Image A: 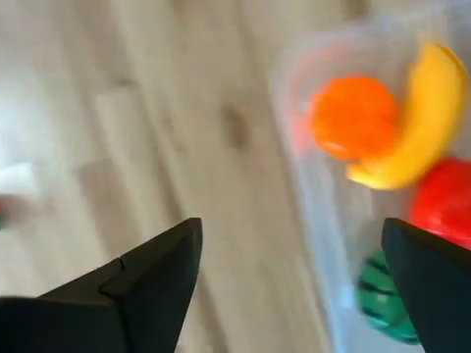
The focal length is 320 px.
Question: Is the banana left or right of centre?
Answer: right

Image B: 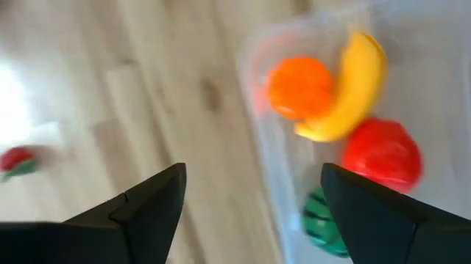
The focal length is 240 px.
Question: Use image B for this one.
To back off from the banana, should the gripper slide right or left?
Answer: left

